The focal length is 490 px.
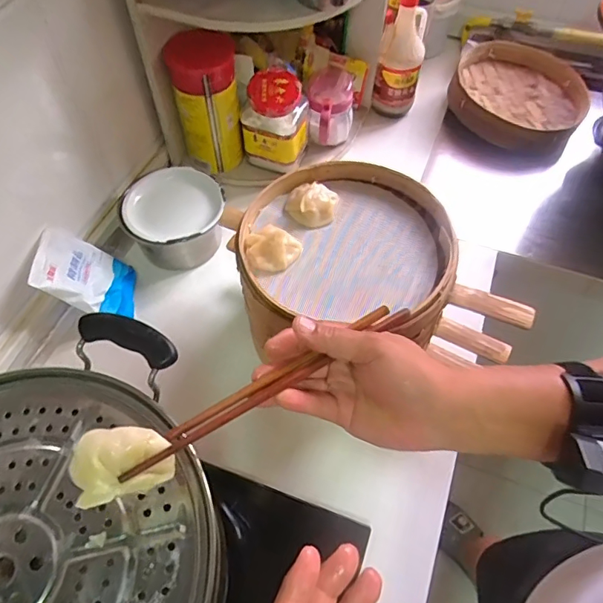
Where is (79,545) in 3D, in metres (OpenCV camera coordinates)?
(-0.157, 0.173, 0.345)

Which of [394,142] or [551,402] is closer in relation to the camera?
[551,402]

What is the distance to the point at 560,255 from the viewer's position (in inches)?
31.95

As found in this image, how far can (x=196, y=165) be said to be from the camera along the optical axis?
845 mm

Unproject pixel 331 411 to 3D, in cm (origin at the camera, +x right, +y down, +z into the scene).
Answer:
(2.3, 8.5, 38.1)

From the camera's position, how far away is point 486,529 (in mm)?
1225

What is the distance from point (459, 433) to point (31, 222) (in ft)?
2.118

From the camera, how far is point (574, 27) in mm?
1015

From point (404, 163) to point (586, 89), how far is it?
1.331 ft

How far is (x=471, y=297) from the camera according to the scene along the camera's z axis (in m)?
0.553

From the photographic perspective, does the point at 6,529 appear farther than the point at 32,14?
No

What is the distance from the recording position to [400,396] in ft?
1.146

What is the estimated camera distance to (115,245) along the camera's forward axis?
785 millimetres

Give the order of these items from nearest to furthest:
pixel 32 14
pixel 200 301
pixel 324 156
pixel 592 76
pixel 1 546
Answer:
pixel 1 546 < pixel 32 14 < pixel 200 301 < pixel 324 156 < pixel 592 76

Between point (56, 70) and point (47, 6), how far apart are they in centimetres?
7.6

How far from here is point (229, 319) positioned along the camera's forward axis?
2.396 feet

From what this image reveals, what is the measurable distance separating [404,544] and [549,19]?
1067 millimetres

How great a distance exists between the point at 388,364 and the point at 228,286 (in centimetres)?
43.0

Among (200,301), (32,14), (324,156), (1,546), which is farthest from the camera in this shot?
(324,156)

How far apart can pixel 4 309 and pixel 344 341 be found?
20.63 inches

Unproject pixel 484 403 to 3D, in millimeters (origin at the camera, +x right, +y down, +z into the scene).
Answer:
(133, 74, 355)

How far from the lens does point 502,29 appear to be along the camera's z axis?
1.055 meters

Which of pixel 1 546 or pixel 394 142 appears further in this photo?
pixel 394 142
